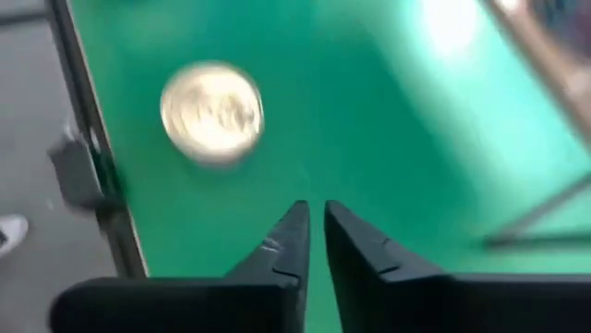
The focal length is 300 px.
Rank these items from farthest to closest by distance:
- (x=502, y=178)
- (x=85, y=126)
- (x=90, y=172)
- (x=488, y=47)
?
1. (x=488, y=47)
2. (x=502, y=178)
3. (x=85, y=126)
4. (x=90, y=172)

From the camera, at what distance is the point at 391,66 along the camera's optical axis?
1.249 feet

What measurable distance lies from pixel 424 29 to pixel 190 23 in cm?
30.8

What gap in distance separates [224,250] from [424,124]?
10.51 inches

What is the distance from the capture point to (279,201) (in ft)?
0.98

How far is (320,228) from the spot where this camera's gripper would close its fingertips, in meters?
0.20

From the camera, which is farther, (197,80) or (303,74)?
(303,74)

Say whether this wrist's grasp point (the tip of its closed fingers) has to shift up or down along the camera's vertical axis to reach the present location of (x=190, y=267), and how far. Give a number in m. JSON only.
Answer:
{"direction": "down", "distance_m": 0.072}

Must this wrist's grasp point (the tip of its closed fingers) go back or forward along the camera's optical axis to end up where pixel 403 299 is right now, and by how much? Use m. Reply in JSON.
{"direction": "back", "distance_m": 0.060}

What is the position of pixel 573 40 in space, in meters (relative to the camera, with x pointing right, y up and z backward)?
(0.222, 0.100, -0.238)

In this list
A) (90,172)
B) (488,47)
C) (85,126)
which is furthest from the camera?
(488,47)

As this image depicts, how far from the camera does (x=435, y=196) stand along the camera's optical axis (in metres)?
0.33

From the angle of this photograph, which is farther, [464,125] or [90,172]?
[464,125]

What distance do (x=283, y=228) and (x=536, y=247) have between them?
14.76 inches

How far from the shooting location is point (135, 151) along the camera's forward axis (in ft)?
0.96

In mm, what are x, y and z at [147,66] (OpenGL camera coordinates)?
(-159, 108, -323)

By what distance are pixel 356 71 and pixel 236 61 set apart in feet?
0.47

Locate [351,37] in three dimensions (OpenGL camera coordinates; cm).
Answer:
(7.2, 16.5, -38.5)

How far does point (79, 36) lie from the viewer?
0.32 metres

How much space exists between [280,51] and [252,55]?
3.4cm

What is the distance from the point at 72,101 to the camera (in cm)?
29.4

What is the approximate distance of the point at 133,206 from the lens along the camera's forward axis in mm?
275

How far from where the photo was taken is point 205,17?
356 millimetres

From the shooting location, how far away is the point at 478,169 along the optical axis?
1.154 feet

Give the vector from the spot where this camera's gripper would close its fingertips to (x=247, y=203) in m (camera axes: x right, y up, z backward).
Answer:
(-0.056, -0.018, -0.185)

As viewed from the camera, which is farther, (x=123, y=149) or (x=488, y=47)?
(x=488, y=47)

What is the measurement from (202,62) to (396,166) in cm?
24.6
